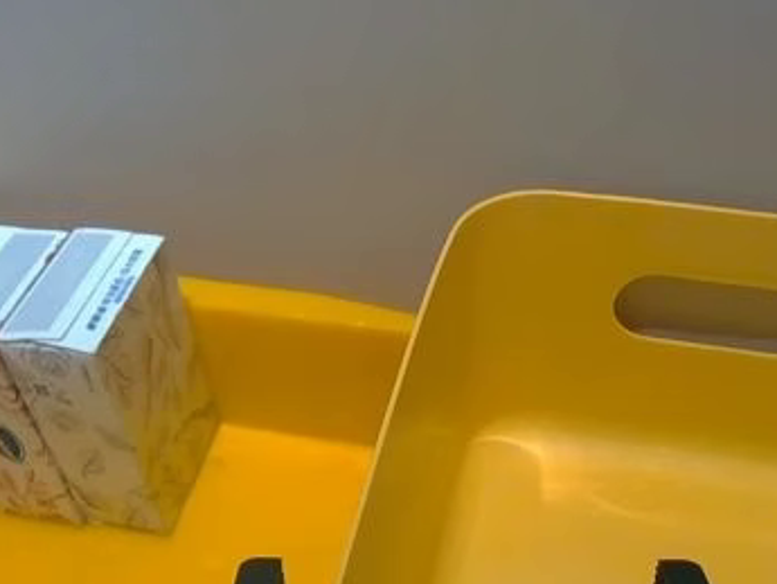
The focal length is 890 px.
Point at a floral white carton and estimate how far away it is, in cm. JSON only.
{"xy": [100, 348], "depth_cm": 27.4}
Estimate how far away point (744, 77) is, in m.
0.27
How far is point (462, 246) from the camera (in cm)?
30.1
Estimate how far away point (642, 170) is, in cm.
30.3
